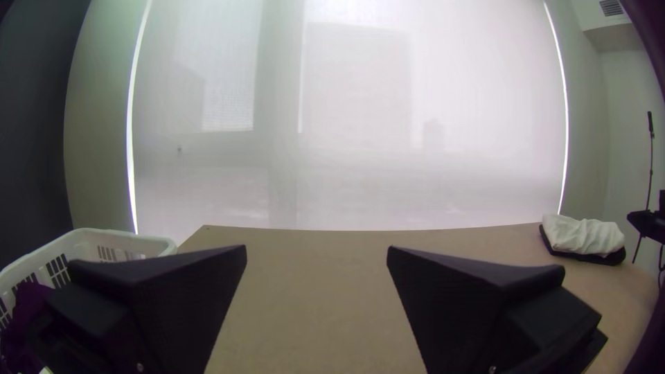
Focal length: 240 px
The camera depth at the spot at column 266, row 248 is 16 inches.
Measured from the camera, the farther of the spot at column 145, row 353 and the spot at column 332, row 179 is the spot at column 332, row 179.
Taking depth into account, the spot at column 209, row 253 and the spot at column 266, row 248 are 13 inches apart.
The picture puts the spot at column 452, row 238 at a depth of 18 inches.
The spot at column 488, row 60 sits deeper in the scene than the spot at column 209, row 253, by 20 inches.
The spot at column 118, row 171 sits 25 inches from the camera.
